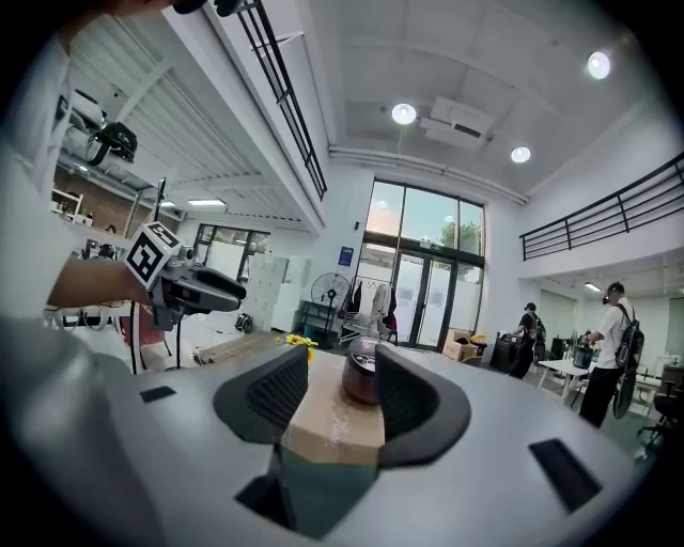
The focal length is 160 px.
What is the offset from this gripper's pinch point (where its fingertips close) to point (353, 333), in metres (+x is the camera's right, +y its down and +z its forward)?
(0.224, 1.312, 3.133)

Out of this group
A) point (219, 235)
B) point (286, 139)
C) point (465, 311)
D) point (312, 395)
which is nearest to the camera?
point (312, 395)

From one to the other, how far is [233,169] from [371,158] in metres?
3.42

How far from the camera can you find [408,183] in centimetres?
425.1

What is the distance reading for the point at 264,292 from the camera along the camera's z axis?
3.51 metres

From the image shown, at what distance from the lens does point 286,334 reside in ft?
10.54

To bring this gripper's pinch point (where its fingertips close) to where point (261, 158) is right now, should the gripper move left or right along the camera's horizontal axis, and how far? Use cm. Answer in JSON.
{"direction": "left", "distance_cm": 91.0}

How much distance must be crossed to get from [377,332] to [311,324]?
4.966 feet

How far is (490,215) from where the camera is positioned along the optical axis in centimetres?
360.8

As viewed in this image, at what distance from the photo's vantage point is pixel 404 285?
394.8 centimetres

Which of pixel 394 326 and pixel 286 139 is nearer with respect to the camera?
pixel 286 139

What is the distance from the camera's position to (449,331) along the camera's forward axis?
348.7cm

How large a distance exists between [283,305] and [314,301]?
28.84 inches

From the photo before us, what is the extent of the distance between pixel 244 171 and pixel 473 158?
5.86 metres

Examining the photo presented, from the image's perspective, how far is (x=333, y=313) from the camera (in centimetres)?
370.0

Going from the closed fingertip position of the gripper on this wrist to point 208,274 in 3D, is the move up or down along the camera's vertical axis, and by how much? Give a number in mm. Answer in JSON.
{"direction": "up", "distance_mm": 43}

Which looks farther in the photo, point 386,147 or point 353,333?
point 386,147

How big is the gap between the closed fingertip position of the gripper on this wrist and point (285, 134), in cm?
221.7

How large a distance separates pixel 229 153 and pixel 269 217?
2572 mm

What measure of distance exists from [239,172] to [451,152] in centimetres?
535.9

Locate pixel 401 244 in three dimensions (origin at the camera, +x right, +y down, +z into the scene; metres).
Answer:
(1.513, -0.636, 4.027)

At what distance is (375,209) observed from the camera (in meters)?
4.25

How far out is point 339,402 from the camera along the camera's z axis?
21.80 inches

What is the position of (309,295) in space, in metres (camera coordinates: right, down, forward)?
(-0.806, 0.646, 3.829)

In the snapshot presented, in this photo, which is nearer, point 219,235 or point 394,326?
point 394,326

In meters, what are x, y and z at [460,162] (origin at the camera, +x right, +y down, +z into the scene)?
(3.342, -3.019, 3.523)

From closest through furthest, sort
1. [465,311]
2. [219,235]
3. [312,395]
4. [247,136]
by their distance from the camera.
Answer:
1. [312,395]
2. [247,136]
3. [465,311]
4. [219,235]
